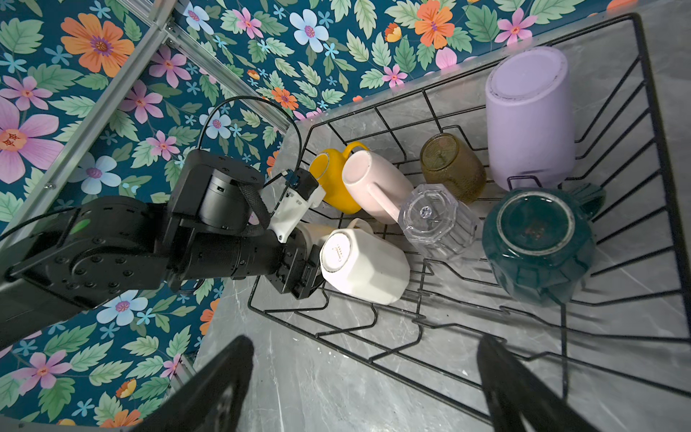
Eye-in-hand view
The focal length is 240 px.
Carrying the lilac tumbler to the white mug at (365,267) means a horizontal move to the left in the frame.
The way the yellow mug at (327,165) must go, vertically in the frame, to land at the white mug at (365,267) is down.
The teal mug at (538,243) lies, in relation to the yellow mug at (327,165), on the right side of it in the image.
Horizontal move in the image needed to bring the pale pink mug at (378,185) to the teal mug at (538,243): right.
Toward the white mug at (365,267), the pale pink mug at (378,185) must move in the image in this vertical direction: down.
